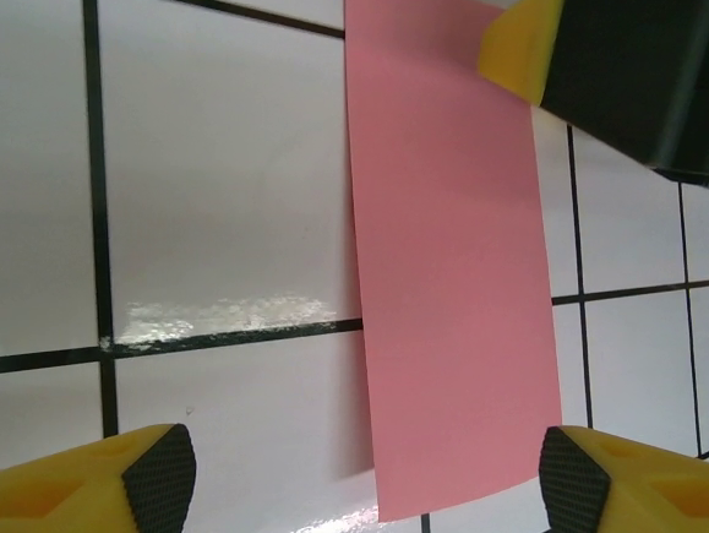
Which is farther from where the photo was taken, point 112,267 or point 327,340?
point 327,340

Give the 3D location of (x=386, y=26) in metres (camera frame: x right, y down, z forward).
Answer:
(0.012, -0.088, 0.177)

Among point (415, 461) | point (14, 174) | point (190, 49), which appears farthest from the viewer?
point (415, 461)

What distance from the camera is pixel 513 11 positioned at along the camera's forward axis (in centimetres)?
14.4

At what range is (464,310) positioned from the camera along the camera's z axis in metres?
0.19

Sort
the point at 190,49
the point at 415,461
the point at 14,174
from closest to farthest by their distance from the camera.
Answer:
1. the point at 14,174
2. the point at 190,49
3. the point at 415,461

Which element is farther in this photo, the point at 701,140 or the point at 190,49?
the point at 190,49

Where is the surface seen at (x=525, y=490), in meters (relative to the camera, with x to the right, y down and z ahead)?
(0.072, 0.094, 0.201)

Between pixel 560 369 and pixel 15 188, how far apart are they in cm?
21.1

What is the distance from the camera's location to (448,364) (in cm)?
18.3

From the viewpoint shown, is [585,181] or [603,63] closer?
[603,63]

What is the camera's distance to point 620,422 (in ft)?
0.78

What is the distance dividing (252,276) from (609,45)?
0.12 meters

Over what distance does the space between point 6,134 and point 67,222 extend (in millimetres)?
25

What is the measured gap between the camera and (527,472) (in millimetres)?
202

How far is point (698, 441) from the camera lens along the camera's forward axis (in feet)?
0.90

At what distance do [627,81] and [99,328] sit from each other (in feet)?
0.49

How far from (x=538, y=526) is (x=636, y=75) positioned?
180mm

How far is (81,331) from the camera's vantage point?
0.404 feet

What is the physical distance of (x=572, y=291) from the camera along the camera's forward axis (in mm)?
223

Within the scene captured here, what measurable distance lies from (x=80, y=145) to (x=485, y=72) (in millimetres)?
124

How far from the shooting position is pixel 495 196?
0.20 meters

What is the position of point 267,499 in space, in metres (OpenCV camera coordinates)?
(-0.026, 0.070, 0.145)
